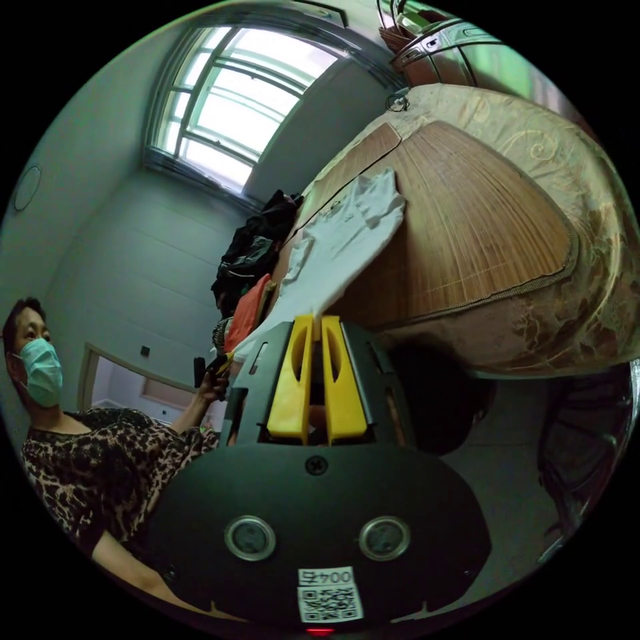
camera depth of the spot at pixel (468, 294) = 19 centimeters
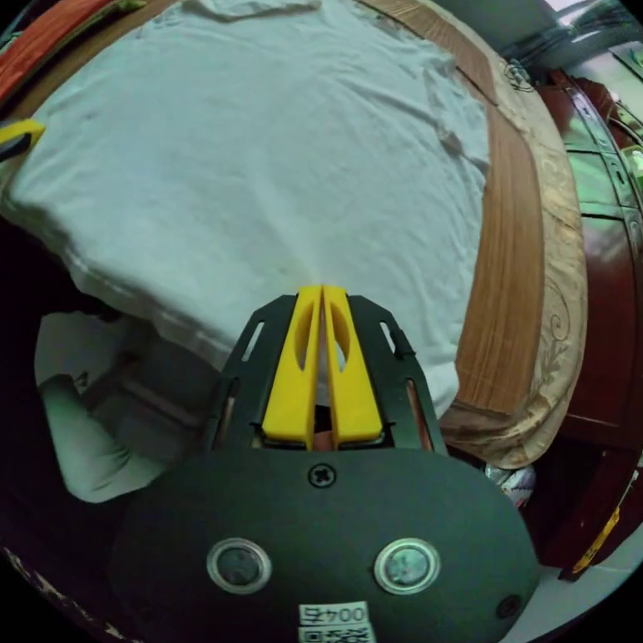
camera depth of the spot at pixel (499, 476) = 36 centimeters
